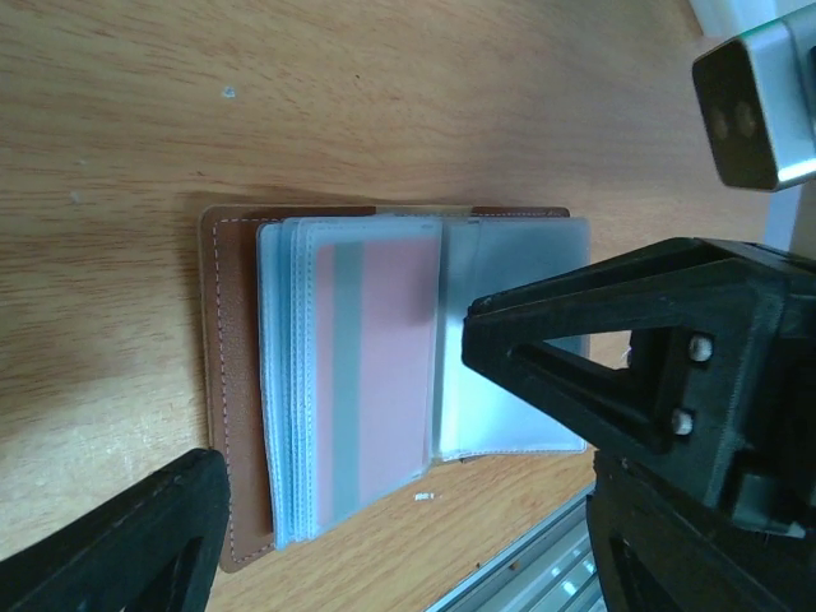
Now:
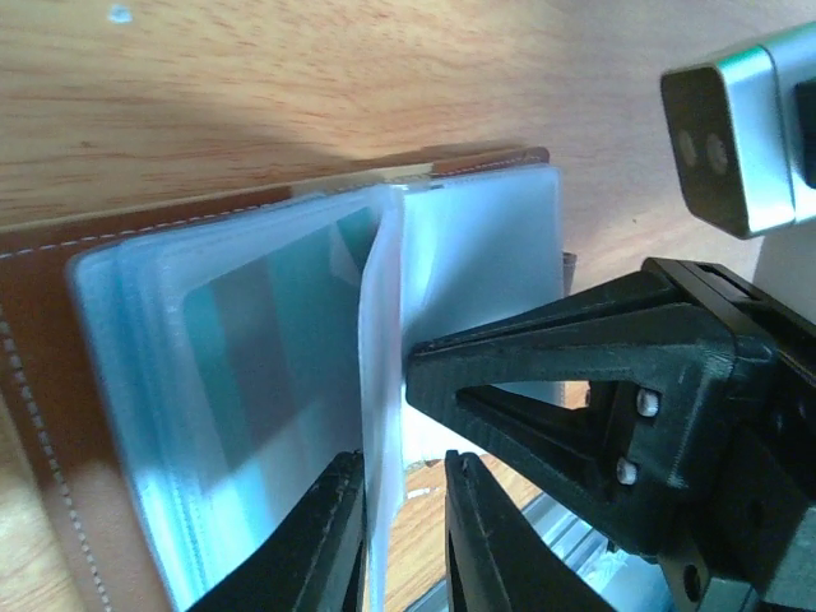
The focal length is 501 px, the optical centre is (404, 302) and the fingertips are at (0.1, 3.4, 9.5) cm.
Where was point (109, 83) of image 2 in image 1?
[218, 134]
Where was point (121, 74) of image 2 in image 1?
[226, 129]
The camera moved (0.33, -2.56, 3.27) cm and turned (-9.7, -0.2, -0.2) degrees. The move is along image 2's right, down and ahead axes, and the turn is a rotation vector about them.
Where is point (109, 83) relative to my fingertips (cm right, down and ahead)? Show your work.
Match in image 1: (218, 134)
Lens distortion: small
With the camera's turn undone = (218, 134) rotated by (9.7, 0.2, 0.2) degrees = (207, 33)
Disparity in x = 207 − 109 = 98 px
Pixels from centre = 207 − 404 = -197 px
Depth = (focal length × move right − pixels from centre × move ahead) / disparity = (501 × 0.33 − (-197) × 3.27) / 98 = (165.33 − (-644.19)) / 98 = 809.52 / 98 = 8.3 cm
Right of the camera = (x − centre x) × depth / focal length = (109 − 404) × 8.3 / 501 = -4.9 cm
Down from the camera = (y − centre y) × depth / focal length = (83 − 302) × 8.3 / 501 = -3.6 cm
Offset = (right, down, depth) − fingertips = (-4.9, -3.6, 8.3) − (0.1, 3.4, 9.5) = (-5.0, -7.0, -1.2) cm
Between the fingers? no
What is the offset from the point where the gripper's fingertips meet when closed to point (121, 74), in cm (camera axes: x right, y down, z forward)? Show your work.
Match in image 1: (226, 129)
Lens distortion: small
With the camera's turn undone = (226, 129) rotated by (9.7, 0.2, 0.2) degrees = (215, 27)
Disparity in x = 215 − 121 = 94 px
Pixels from centre = 215 − 404 = -189 px
Depth = (focal length × move right − pixels from centre × move ahead) / disparity = (501 × 0.33 − (-189) × 3.27) / 94 = (165.33 − (-618.03)) / 94 = 783.36 / 94 = 8.3 cm
Right of the camera = (x − centre x) × depth / focal length = (121 − 404) × 8.3 / 501 = -4.7 cm
Down from the camera = (y − centre y) × depth / focal length = (74 − 302) × 8.3 / 501 = -3.8 cm
Offset = (right, down, depth) − fingertips = (-4.7, -3.8, 8.3) − (0.1, 3.4, 9.5) = (-4.8, -7.2, -1.2) cm
Between the fingers? no
